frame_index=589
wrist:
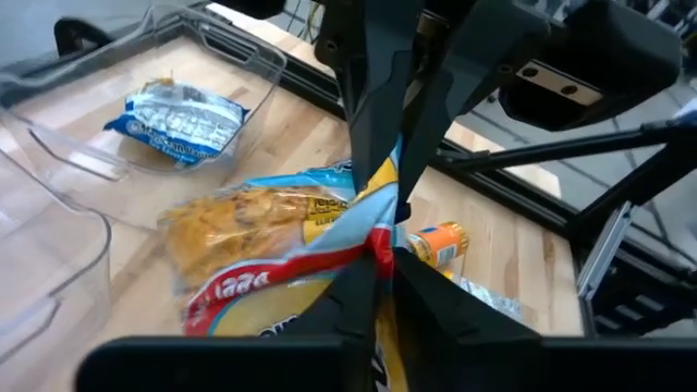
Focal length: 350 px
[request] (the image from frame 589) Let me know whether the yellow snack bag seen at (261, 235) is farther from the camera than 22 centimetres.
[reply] no
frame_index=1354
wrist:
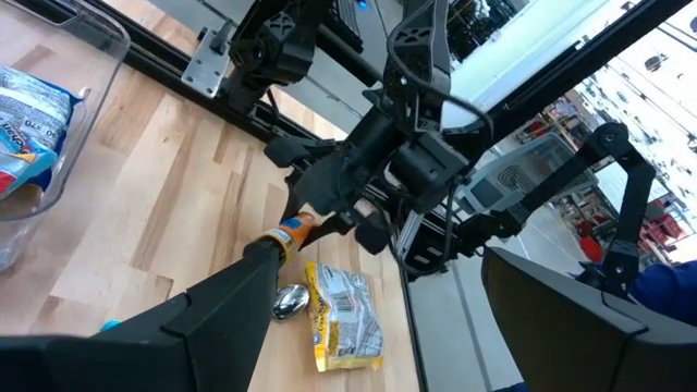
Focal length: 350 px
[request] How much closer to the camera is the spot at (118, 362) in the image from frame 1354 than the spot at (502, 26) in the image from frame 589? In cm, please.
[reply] 7.5 centimetres
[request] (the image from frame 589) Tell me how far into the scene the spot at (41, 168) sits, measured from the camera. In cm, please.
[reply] 34.4 centimetres
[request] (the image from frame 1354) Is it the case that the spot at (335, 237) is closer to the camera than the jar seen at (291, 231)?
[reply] no
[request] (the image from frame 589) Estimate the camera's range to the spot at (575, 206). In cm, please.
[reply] 59.4 centimetres
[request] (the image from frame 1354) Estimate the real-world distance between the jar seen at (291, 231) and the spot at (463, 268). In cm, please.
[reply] 255.4 centimetres
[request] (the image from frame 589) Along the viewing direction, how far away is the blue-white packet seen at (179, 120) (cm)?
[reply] 40.0 centimetres
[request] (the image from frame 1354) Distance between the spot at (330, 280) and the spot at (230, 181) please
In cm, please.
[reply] 19.1 centimetres
